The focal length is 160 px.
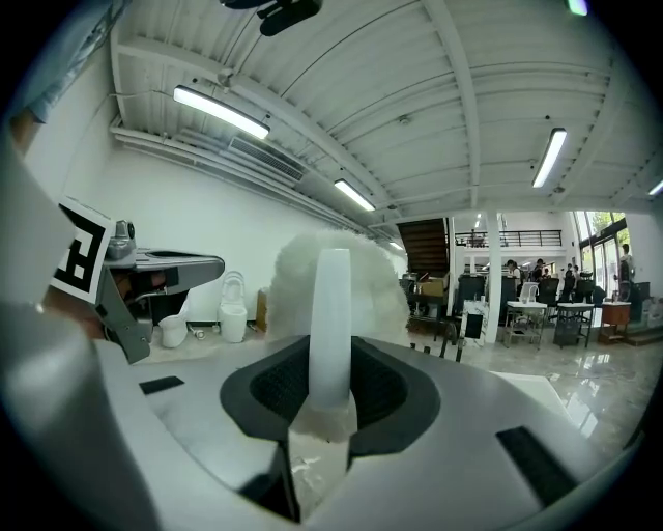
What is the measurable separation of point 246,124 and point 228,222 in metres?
1.654

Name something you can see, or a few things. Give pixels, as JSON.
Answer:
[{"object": "handle", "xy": [333, 310]}]

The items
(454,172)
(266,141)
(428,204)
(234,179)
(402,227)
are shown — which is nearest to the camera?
(266,141)

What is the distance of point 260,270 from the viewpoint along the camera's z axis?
9.374 feet

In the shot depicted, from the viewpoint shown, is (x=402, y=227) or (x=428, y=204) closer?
(x=428, y=204)

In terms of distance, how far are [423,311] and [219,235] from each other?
4.431 metres

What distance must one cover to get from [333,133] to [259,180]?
4.898 feet

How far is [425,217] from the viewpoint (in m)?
3.417

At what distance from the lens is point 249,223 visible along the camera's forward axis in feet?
8.854

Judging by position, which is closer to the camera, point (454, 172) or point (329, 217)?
point (454, 172)

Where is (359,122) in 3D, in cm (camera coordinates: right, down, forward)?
(34.8, -167.8, 155.0)

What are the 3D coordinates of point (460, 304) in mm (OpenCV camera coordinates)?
(2802, 977, 2778)

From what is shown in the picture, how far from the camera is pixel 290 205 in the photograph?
3.290m

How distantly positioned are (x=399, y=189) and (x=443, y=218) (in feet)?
5.798

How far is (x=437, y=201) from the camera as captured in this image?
2985mm

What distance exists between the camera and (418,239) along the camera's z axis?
169.42 inches

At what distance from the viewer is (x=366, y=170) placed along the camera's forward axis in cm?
243.3

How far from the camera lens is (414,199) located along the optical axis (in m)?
3.108
